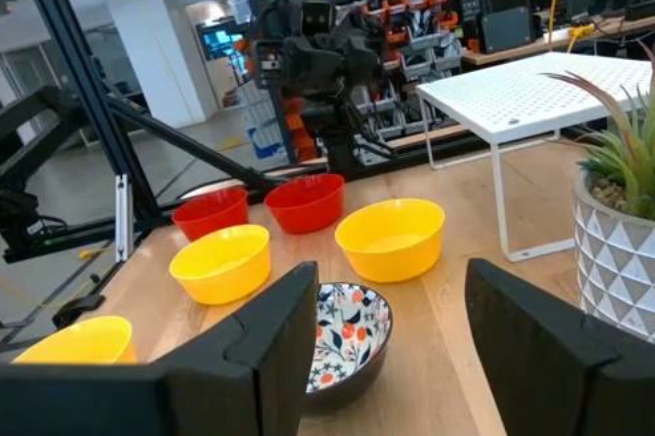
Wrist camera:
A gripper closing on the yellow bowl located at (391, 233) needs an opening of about 4.4 in.
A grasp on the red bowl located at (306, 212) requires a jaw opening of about 4.0 in.
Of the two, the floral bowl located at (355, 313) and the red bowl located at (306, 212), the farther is the red bowl.
